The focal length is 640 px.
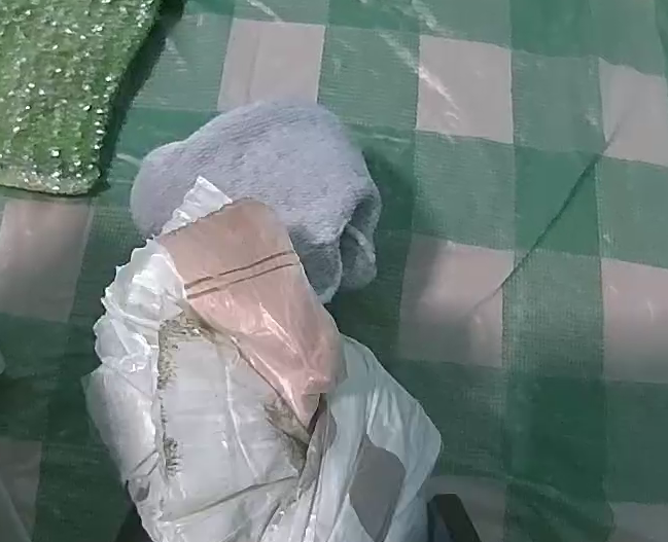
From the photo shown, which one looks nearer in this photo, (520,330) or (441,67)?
(520,330)

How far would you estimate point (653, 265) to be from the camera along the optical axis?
0.566ft

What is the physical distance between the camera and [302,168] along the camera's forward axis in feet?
0.482

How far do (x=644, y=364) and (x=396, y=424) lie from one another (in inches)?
3.92

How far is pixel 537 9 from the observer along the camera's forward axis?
19.5 cm

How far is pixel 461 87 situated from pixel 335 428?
0.131 meters

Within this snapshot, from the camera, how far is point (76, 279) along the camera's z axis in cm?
16.6

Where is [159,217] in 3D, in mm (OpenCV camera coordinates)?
(-41, -13, 146)

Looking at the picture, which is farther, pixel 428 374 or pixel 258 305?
pixel 428 374

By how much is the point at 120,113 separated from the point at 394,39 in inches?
3.44

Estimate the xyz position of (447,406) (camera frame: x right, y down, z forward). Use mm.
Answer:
(29, 34, 159)

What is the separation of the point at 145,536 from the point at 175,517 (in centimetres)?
1.2

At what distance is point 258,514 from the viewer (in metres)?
0.085

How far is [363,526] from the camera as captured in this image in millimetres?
89

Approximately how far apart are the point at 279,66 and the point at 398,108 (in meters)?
0.039

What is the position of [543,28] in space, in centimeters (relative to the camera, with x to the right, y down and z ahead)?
(7.0, -8.2, 19.4)

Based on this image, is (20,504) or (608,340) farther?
(608,340)

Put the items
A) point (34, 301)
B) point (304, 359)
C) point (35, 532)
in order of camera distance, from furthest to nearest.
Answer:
point (34, 301), point (35, 532), point (304, 359)

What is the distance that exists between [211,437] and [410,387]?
0.082m

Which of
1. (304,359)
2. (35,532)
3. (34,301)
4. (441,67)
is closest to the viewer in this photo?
(304,359)

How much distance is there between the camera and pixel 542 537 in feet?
0.475

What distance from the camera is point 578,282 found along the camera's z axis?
0.171 m

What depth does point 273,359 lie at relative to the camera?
9.1 cm
